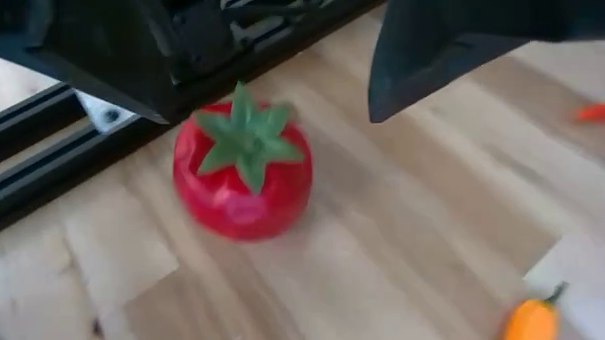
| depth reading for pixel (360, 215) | 18.1 centimeters |
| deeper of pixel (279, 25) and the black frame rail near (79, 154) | Pixel (279, 25) |
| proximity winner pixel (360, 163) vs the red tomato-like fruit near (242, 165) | The red tomato-like fruit near (242, 165) |
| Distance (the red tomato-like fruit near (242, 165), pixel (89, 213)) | 12.2 centimeters |
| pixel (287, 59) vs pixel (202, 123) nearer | Pixel (202, 123) |
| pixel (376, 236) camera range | 17.4 centimeters |
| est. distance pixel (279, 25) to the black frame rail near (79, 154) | 15.8 centimeters |
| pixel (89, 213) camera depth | 19.4 centimeters |
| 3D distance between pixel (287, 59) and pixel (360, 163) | 10.4 centimeters |
